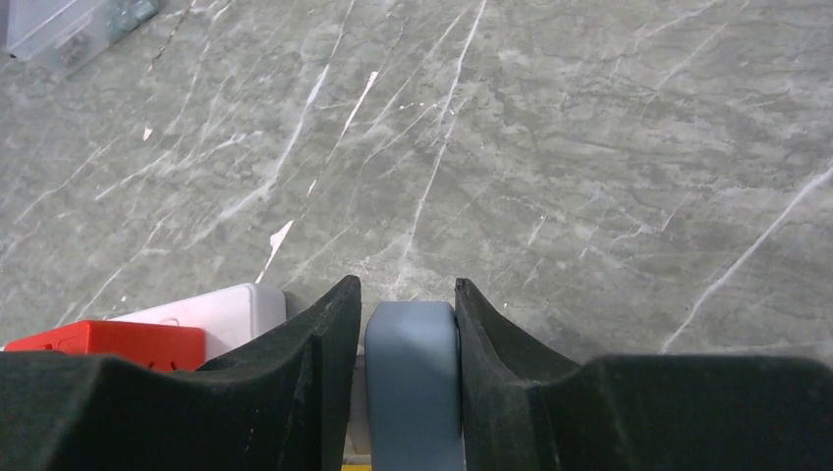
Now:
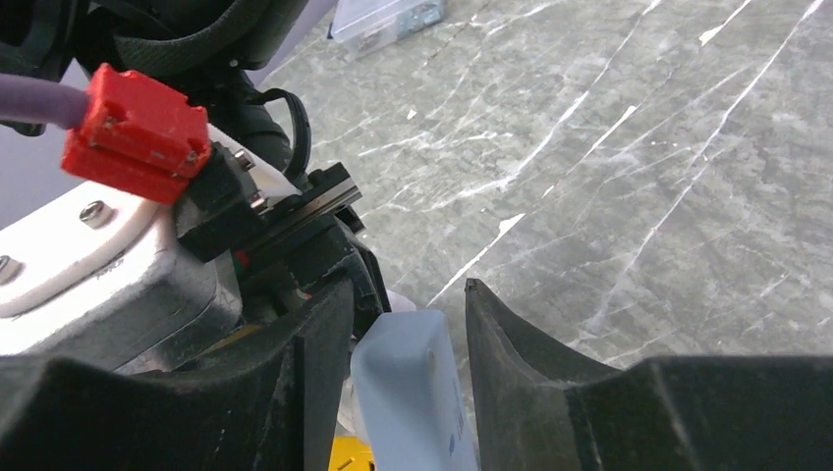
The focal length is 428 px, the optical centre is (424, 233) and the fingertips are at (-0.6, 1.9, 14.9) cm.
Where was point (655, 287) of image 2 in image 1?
[436, 264]
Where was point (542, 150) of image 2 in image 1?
[296, 142]
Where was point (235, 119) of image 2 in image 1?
out of view
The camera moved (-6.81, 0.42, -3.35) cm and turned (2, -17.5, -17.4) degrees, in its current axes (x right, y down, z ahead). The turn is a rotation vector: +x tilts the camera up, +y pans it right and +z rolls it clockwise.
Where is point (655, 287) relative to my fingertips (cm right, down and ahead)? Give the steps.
Same point in image 1: (436, 264)
Lens distortion: small
With the camera's turn undone = (436, 264) rotated by (-2, 17.5, 17.4) degrees = (557, 304)
Parallax in x = 557 − 655 = -98 px
Pixels from centre = 557 − 424 = 133 px
Depth = (focal length × move right − pixels from centre × move ahead) / parallax = (428 × (-6.81) − 133 × (-3.35)) / (-98) = (-2914.68 − (-445.55)) / (-98) = -2469.13 / (-98) = 25.2 cm
Right of the camera ≈ 13.8 cm
Down from the camera ≈ 3.2 cm
Offset = (right, down, depth) − fingertips = (13.8, 3.2, 25.2) − (-0.6, 1.9, 14.9) = (14.4, 1.3, 10.3) cm
Would closing now pinch that exact spot? no
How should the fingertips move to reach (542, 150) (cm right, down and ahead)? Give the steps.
Same point in image 1: (296, 142)
Lens distortion: small
With the camera's turn undone = (296, 142) rotated by (-2, 17.5, 17.4) degrees = (458, 147)
Parallax in x = 458 − 542 = -84 px
Pixels from centre = 458 − 424 = 34 px
Depth = (focal length × move right − pixels from centre × move ahead) / parallax = (428 × (-6.81) − 34 × (-3.35)) / (-84) = (-2914.68 − (-113.9)) / (-84) = -2800.78 / (-84) = 33.3 cm
Right of the camera = (x − centre x) × depth / focal length = (542 − 424) × 33.3 / 428 = 9.2 cm
Down from the camera = (y − centre y) × depth / focal length = (150 − 233) × 33.3 / 428 = -6.5 cm
Offset = (right, down, depth) − fingertips = (9.2, -6.5, 33.3) − (-0.6, 1.9, 14.9) = (9.8, -8.4, 18.4) cm
Would closing now pinch that exact spot? no
